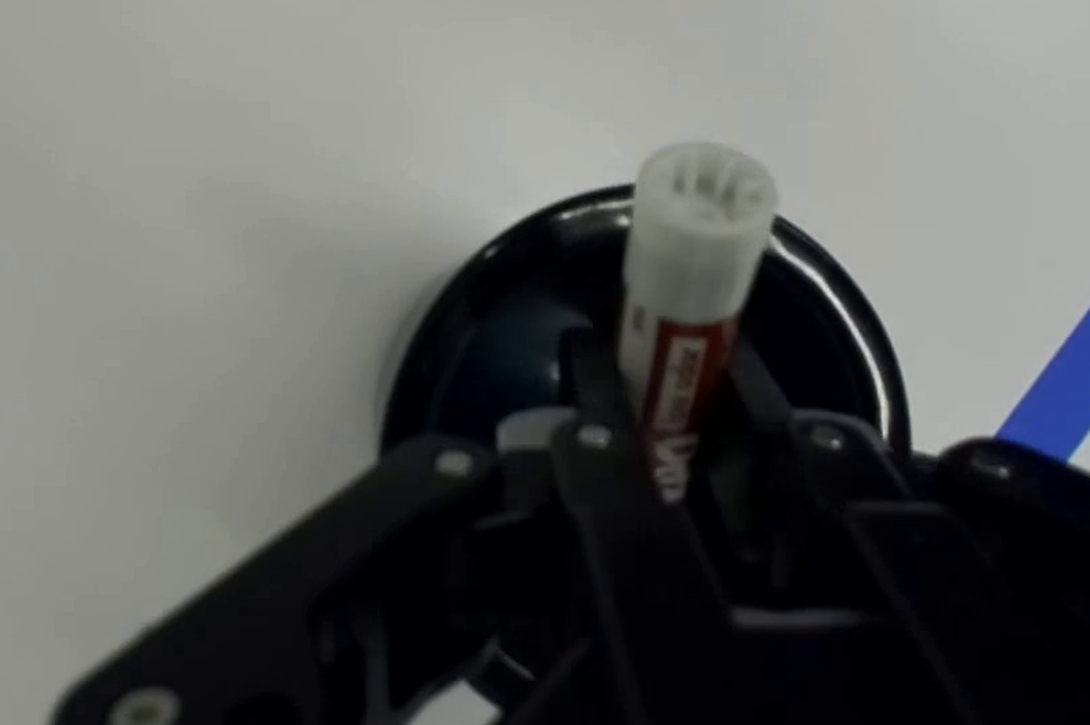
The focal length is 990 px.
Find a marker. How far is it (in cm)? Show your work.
Pixel: (698, 251)
Edges: (622, 310), (736, 328)
Size in pixels = sqrt((736 - 622)^2 + (328 - 310)^2) = 115 px
Real size: about 1.6 cm
Distance from the camera = focal length * real size / size in pixels = 990 * 1.6 / 115 = 13.8 cm
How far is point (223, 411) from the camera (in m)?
0.27
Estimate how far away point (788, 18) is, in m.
0.29
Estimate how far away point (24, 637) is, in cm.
25.9
